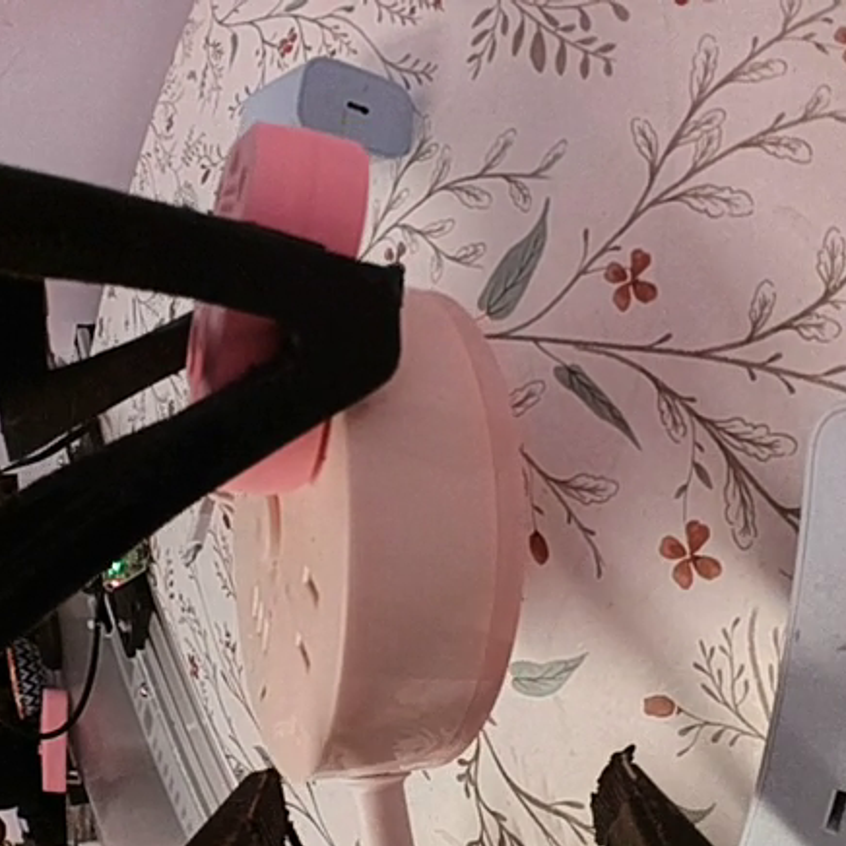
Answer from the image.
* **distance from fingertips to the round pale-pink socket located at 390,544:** 4 cm.
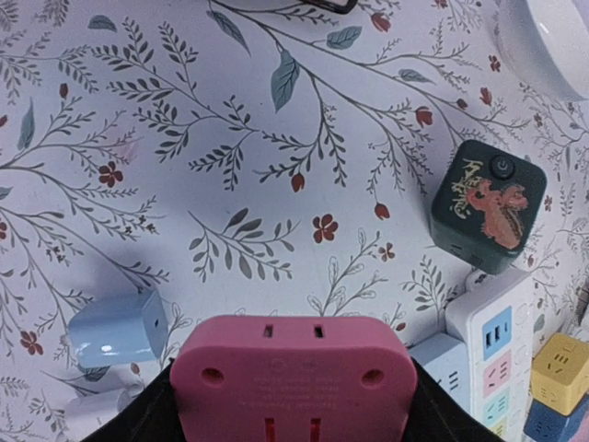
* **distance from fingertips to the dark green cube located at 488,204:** 13 cm.
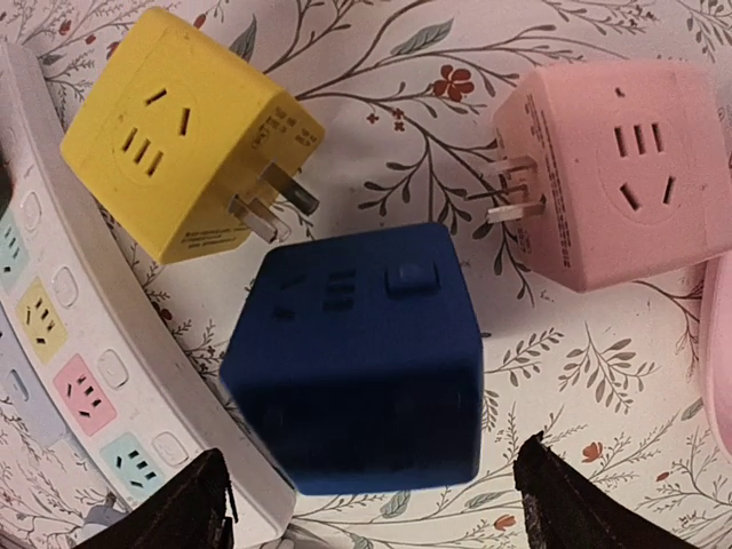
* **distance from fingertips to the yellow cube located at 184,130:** 10 cm.
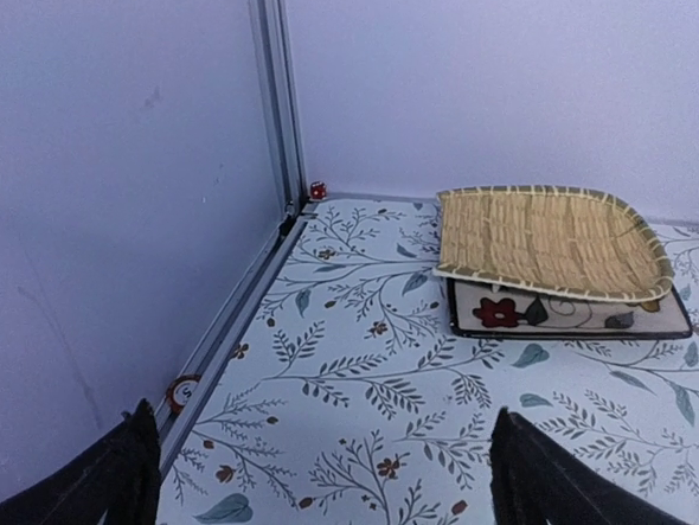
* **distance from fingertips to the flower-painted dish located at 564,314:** 25 cm.
